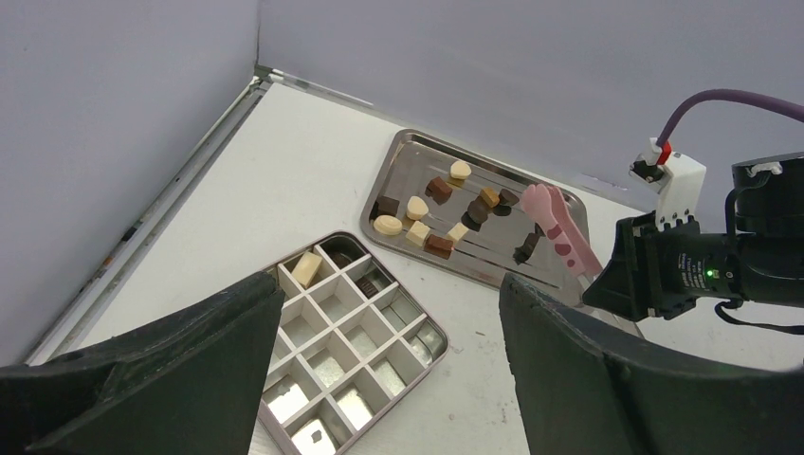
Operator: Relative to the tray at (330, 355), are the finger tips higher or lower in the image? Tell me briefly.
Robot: In the image, the finger tips appear higher than the tray at (330, 355).
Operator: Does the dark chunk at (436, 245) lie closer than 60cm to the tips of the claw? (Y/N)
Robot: Y.
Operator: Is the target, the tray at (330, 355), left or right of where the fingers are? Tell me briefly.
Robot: Should be left.
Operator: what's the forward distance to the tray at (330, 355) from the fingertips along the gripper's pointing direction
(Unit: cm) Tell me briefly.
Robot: It's 8.4cm.
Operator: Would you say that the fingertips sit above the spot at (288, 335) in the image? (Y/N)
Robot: Y.
